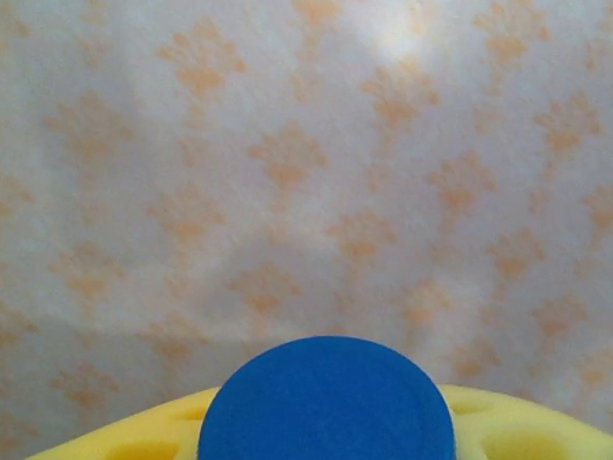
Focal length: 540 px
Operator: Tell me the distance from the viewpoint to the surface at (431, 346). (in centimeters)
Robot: 51.9
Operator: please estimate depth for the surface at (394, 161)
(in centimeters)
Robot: 42.1
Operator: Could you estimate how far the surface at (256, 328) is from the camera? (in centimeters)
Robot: 48.7
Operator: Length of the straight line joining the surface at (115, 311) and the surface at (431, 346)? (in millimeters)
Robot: 289
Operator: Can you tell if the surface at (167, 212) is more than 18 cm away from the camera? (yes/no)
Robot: yes
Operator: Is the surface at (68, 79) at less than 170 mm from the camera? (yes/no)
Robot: no
